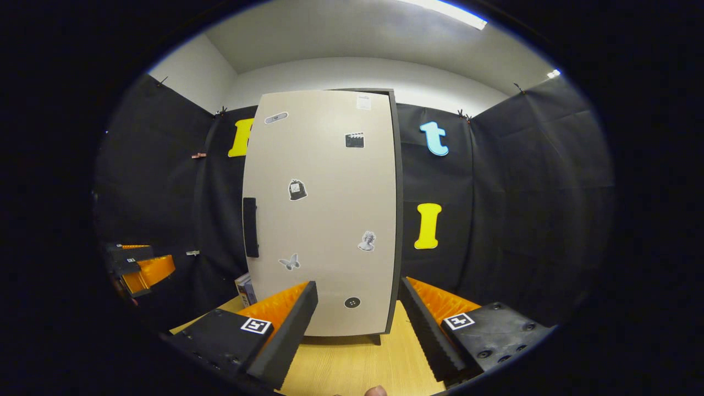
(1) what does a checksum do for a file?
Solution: It gives a short value computed from the file's contents so you can detect whether the data has changed or been corrupted.
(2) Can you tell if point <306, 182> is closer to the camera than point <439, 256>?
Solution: yep
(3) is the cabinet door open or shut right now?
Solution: The cabinet door looks shut.
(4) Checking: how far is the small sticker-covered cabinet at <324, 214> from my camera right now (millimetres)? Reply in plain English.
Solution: Seen from the camera, the small sticker-covered cabinet at <324, 214> lies at a depth of 268 mm.
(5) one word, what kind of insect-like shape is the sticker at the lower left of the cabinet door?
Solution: Butterfly
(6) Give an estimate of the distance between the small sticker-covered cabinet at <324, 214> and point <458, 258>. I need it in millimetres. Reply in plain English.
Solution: The segment joining the small sticker-covered cabinet at <324, 214> and point <458, 258> has a length of 883 mm.
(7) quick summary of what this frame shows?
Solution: A wrist or gripper camera view of a beige cabinet with stickers on a wooden surface, with black and orange gripper fingers in front and black curtains with colourful letters behind.
